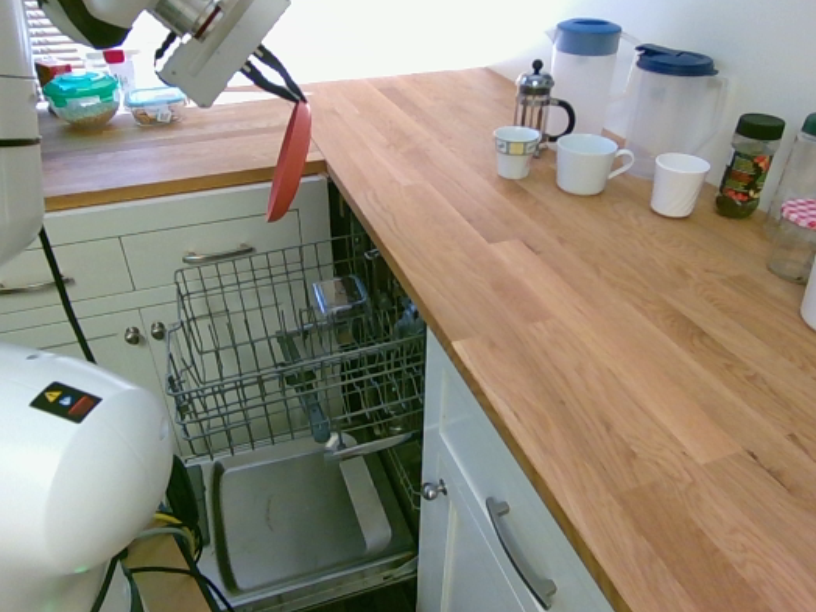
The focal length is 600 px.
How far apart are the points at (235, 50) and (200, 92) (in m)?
0.078
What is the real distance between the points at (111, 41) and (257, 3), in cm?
20.6
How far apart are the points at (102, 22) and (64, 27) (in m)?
0.041
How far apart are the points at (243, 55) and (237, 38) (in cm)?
2.3
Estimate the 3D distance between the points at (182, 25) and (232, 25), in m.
0.065
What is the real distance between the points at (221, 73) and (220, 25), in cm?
6.2
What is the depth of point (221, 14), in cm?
80.5
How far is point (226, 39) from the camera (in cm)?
82.1
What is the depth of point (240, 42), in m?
0.826
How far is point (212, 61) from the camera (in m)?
0.831
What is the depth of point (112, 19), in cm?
67.7
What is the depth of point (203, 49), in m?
0.824
